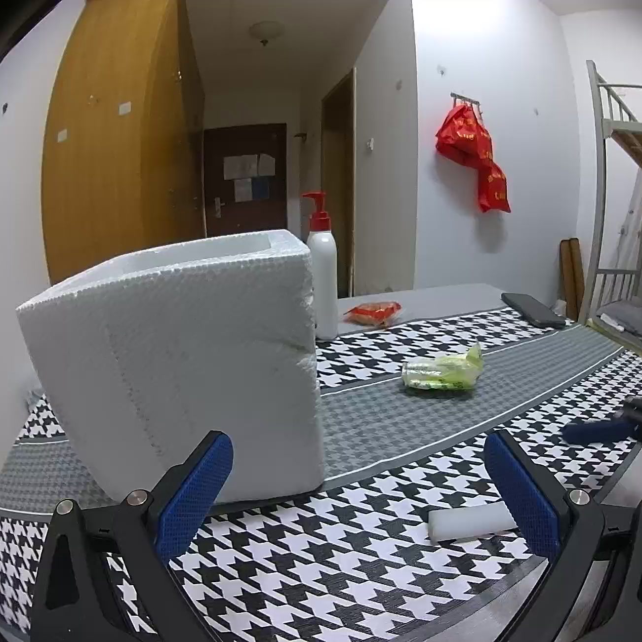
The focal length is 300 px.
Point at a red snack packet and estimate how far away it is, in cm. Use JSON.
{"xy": [381, 313], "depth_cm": 46.0}
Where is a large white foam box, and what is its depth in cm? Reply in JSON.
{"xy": [153, 348], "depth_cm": 12.2}
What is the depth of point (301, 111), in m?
2.90
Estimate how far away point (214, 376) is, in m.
0.14
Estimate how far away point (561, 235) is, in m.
1.81
